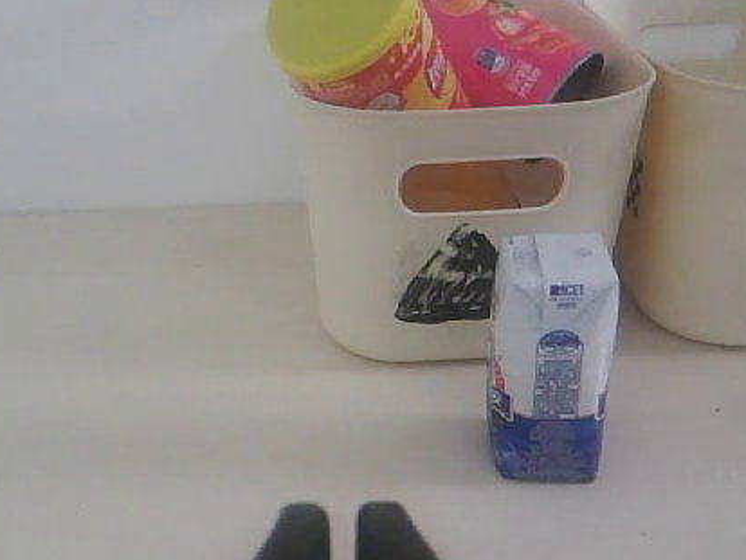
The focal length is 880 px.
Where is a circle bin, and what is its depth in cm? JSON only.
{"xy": [404, 267], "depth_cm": 44.5}
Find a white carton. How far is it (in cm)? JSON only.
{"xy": [555, 283], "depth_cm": 34.6}
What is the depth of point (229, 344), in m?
0.52
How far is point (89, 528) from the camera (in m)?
0.39
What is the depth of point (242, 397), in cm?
47.0
